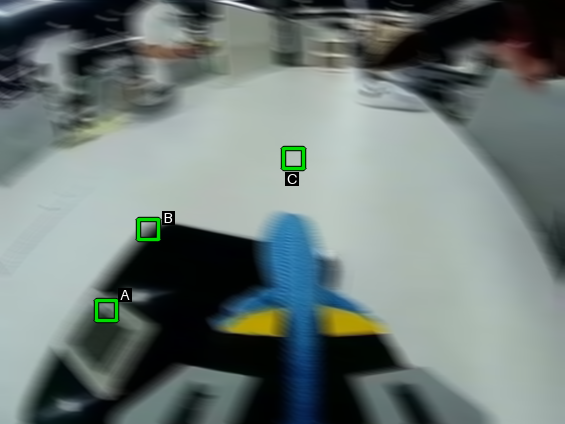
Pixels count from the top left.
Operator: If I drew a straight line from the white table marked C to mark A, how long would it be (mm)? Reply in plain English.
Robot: Looks like 258 mm.
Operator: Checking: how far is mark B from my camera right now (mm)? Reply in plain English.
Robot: Close to 201 mm.
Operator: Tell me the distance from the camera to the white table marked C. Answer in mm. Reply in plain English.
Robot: Looks like 304 mm.
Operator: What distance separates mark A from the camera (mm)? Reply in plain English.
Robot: I'd estimate 133 mm.
